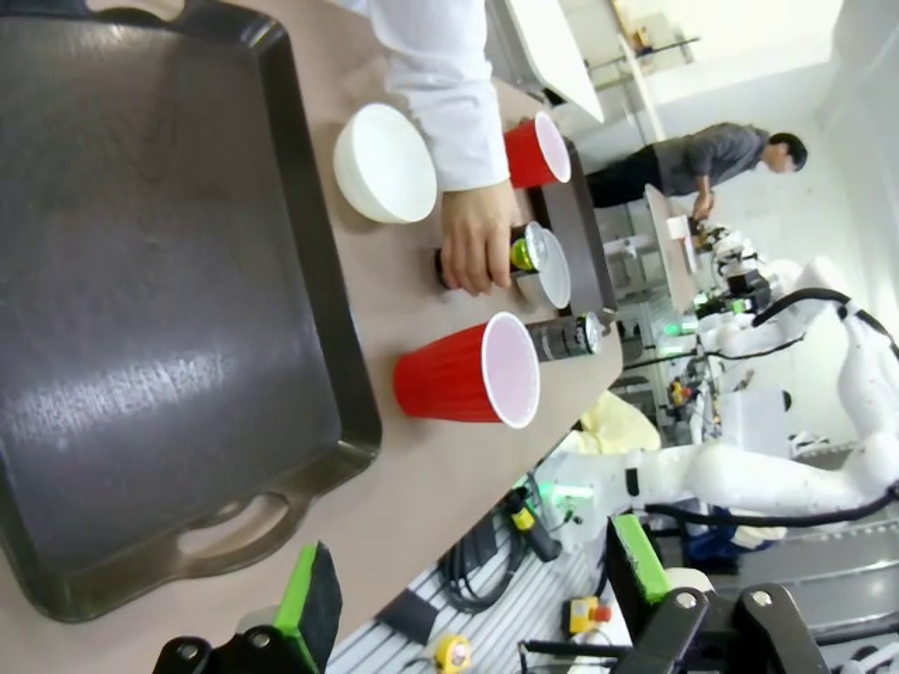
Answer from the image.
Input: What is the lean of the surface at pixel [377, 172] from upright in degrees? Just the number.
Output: 88
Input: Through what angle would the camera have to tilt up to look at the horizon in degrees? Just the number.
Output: 33
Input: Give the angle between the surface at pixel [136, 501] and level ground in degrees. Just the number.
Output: 1
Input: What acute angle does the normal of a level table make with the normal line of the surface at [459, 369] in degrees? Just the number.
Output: 79
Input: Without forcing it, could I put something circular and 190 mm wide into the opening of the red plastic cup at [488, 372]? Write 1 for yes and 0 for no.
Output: 0
